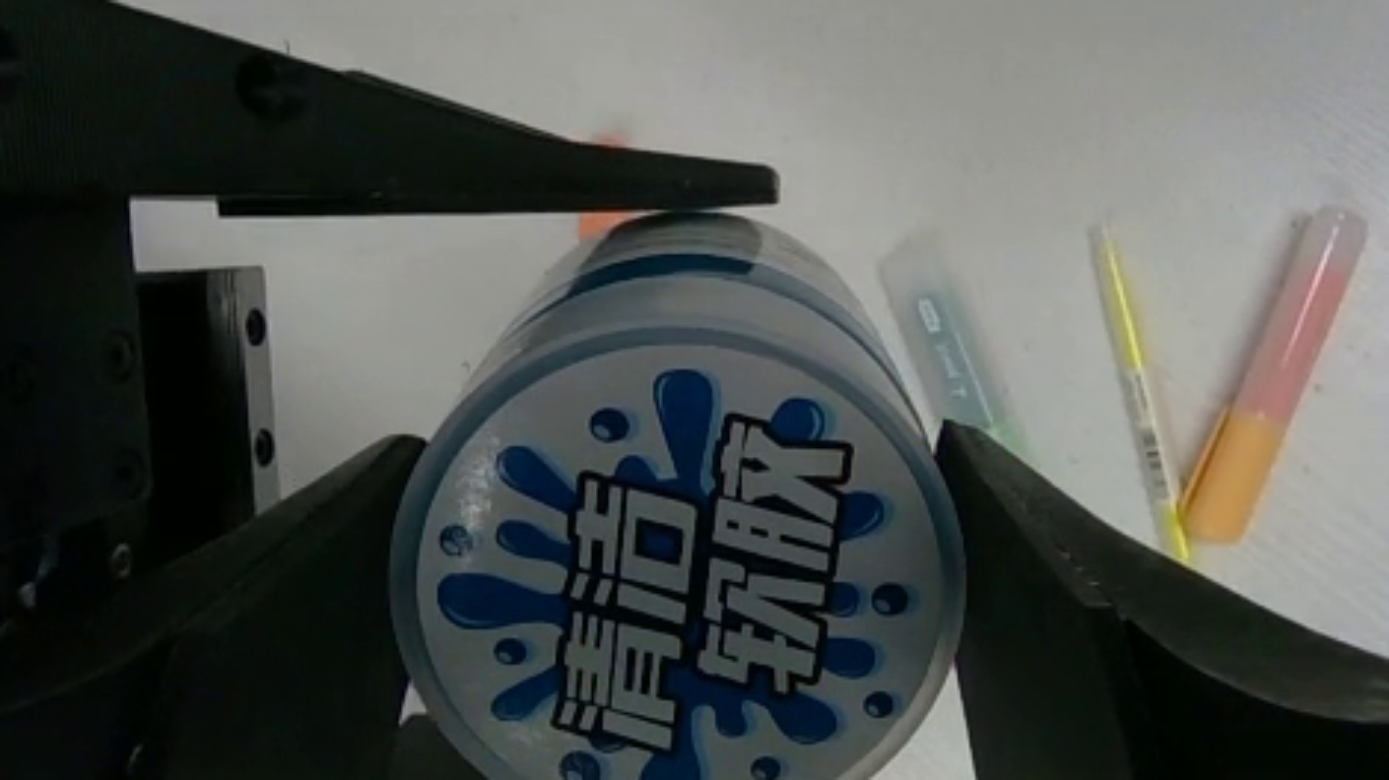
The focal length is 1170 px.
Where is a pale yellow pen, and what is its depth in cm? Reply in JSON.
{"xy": [1139, 388], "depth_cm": 41.0}
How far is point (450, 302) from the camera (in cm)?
51.9
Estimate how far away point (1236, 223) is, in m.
0.407
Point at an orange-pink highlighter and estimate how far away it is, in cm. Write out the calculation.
Location: (1242, 447)
Endpoints: (1204, 538), (1347, 211)
Span in the image = √((1347 - 1204)² + (538 - 211)²) = 357 px
Actual span ≈ 11.9 cm
Distance from the camera = focal length × actual span / span in the image = 1170 × 11.9 / 357 = 39.0 cm
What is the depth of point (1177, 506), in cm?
40.3
